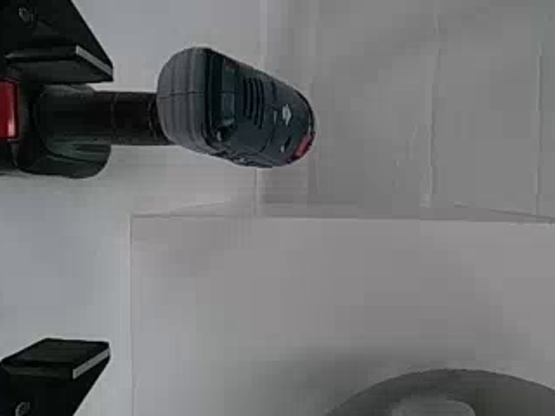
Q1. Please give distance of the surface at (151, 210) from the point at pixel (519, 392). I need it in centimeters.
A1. roughly 34.9 centimetres

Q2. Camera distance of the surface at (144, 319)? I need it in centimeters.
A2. That's 35.5 centimetres.

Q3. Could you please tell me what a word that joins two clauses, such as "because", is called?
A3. It is called a conjunction.

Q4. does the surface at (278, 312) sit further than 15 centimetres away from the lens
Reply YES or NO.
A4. YES

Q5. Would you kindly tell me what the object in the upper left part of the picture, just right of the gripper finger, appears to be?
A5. A black cordless drill

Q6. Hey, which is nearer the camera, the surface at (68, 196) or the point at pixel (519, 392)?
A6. The nearer one is the point at pixel (519, 392).

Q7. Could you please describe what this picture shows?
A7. A black power tool with red accents, which looks like a cordless drill, lies on a pale surface between dark gripper fingers at the left, with a large white panel or box below it and part of a grey curved shape at the bottom.

